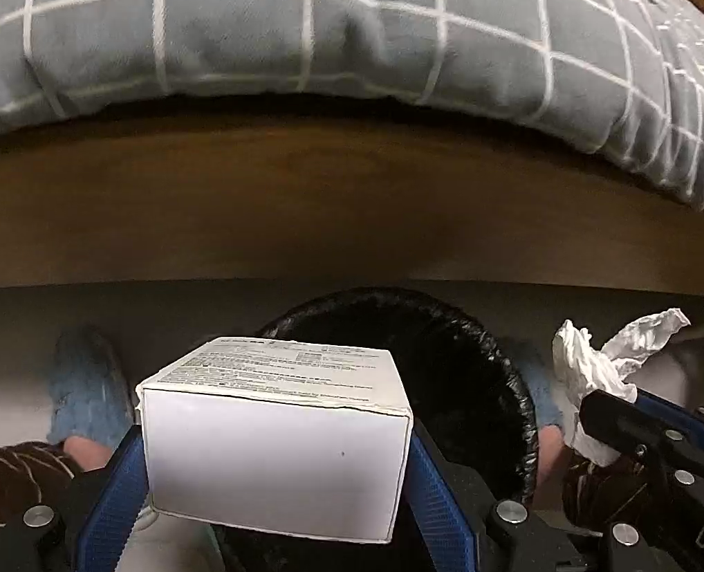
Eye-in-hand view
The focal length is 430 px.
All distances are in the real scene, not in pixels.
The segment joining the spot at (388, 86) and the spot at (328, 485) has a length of 5.3 inches.
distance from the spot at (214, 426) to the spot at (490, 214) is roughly 9.1 inches
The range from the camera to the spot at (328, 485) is 3.8 inches.
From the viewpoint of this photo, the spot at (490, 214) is 10.7 inches away.
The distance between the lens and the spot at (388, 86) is 5.7 inches.
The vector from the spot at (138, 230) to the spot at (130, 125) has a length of 3.6 inches.
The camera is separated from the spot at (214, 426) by 3.7 inches.
